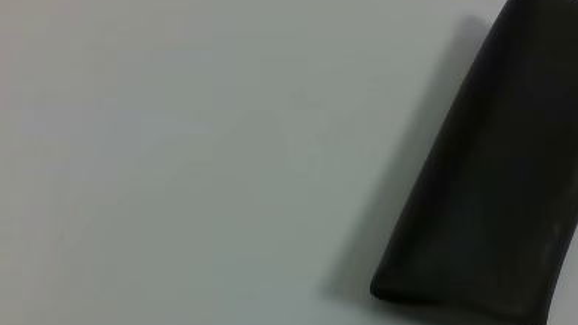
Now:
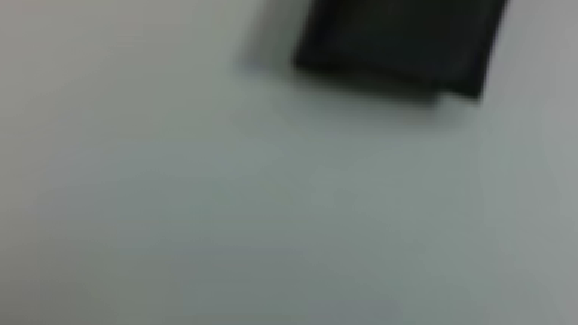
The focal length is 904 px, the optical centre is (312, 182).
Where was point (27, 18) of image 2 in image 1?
[140, 224]
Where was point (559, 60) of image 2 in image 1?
out of view
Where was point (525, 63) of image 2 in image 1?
out of view
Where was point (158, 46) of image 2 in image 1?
[249, 254]
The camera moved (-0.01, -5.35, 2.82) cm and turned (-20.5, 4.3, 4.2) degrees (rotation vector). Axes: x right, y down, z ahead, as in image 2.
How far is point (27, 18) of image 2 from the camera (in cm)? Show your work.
In image 1: (140, 224)
Lens distortion: small
Without the rotation = (140, 224) rotated by (20.5, -4.3, -4.2) degrees = (49, -95)
Disparity in y = -95 - 18 = -113 px
Pixels from centre = -95 - 182 = -277 px
Depth = (focal length * move down - pixels from centre * move ahead) / disparity = (904 * (-5.35) - (-277) * 2.82) / (-113) = (-4836.4 - (-781.14)) / (-113) = -4055.26 / (-113) = 35.9 cm
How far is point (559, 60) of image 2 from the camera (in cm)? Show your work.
In image 1: out of view, so can't triangulate
Depth ~ 36.0 cm
